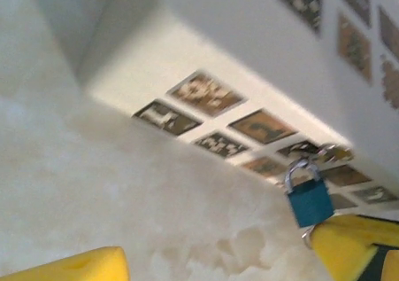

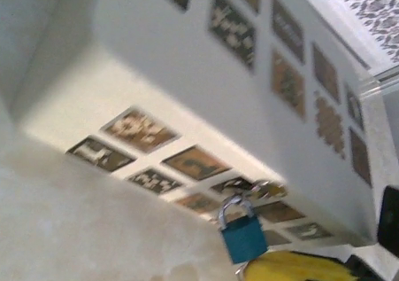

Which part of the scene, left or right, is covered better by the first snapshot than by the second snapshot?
left

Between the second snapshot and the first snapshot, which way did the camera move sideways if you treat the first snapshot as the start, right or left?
right

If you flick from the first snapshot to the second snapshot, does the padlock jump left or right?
left

